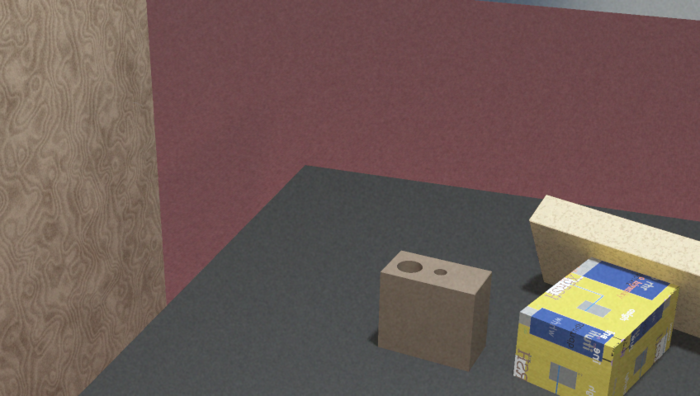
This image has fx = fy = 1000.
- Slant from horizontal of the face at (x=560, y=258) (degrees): 62
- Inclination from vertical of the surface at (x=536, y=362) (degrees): 0
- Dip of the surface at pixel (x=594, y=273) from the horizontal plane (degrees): 0
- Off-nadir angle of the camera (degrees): 66
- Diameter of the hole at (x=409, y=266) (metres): 0.02
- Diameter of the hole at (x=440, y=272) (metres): 0.01
